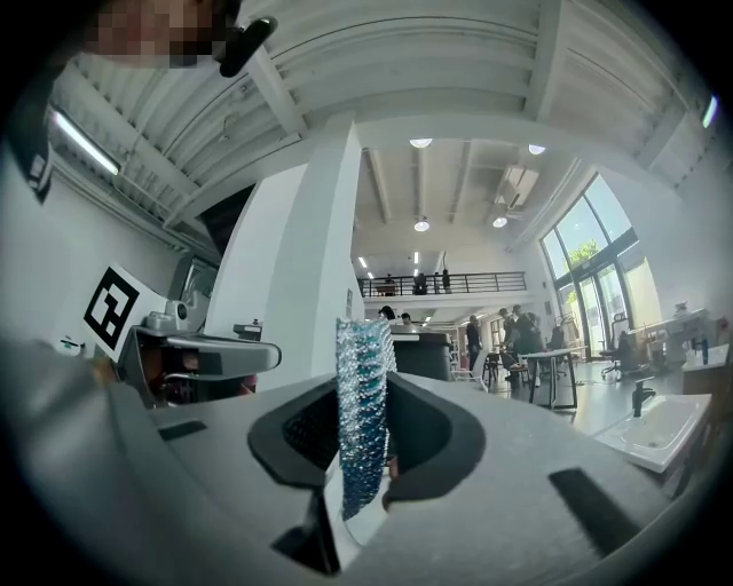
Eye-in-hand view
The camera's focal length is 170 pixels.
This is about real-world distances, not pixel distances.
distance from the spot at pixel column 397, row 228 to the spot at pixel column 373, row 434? 700.7 centimeters
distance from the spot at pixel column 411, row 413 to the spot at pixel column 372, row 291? 690.8 centimeters
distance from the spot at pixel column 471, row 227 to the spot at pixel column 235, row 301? 754.8 centimeters
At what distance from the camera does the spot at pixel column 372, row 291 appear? Looks like 697.9 centimeters.
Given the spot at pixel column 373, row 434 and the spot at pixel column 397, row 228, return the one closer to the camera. I'd say the spot at pixel column 373, row 434.
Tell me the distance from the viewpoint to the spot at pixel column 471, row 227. 611.7 centimeters or so.
